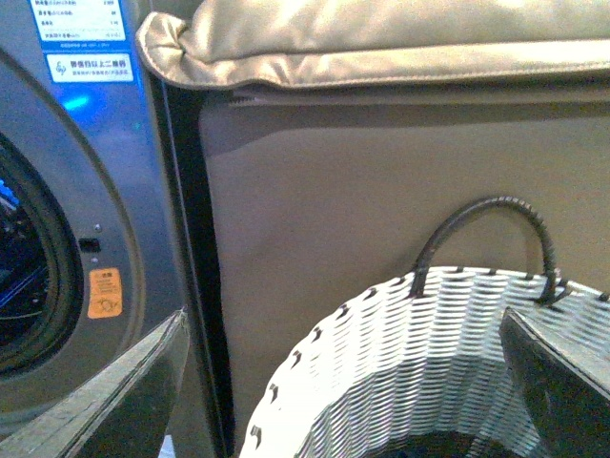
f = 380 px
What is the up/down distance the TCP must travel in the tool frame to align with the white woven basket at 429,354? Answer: down: 10.0 inches
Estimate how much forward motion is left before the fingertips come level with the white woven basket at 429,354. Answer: 8.6 inches
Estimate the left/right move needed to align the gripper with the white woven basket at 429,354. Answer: right: 5.0 inches
